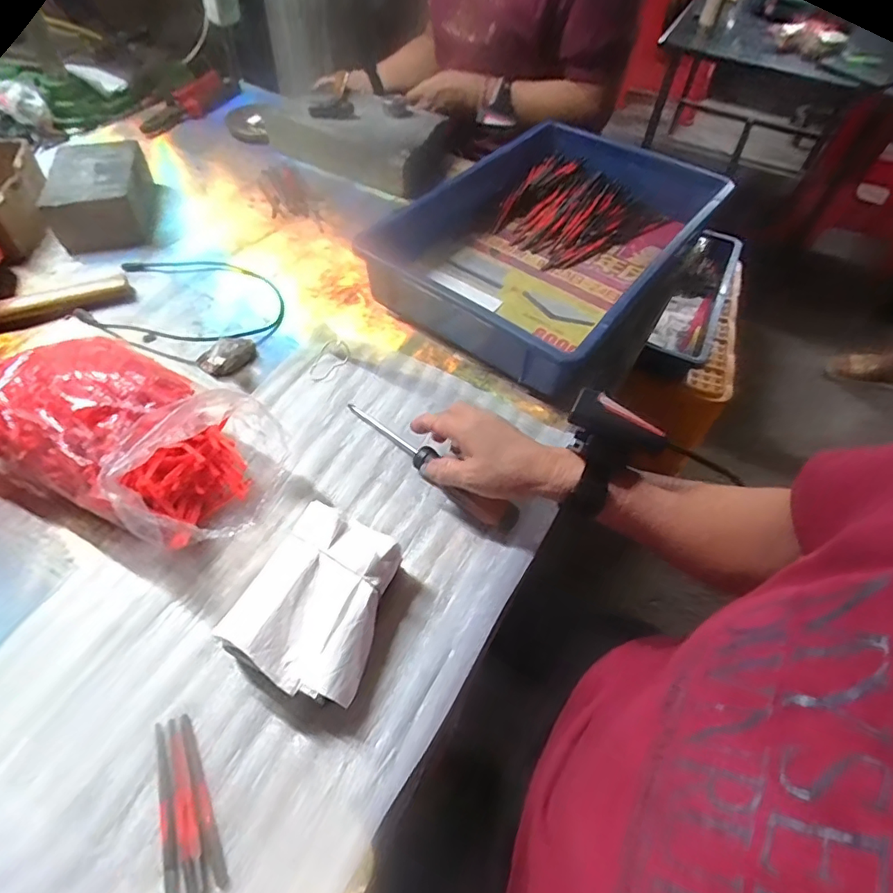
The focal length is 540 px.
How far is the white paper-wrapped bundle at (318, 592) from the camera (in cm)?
39.7
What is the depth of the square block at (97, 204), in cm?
70.8
